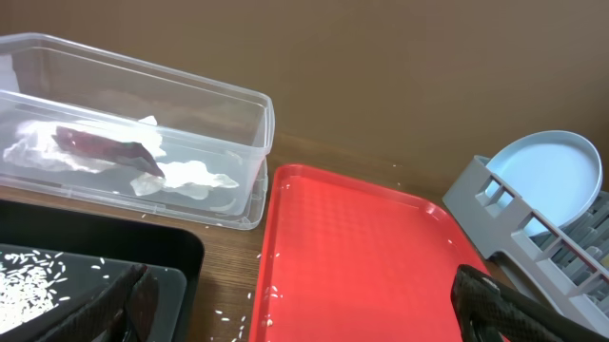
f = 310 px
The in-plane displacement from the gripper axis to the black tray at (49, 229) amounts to 212 millimetres left and 83 millimetres down.
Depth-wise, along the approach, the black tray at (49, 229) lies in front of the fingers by 136 millimetres.
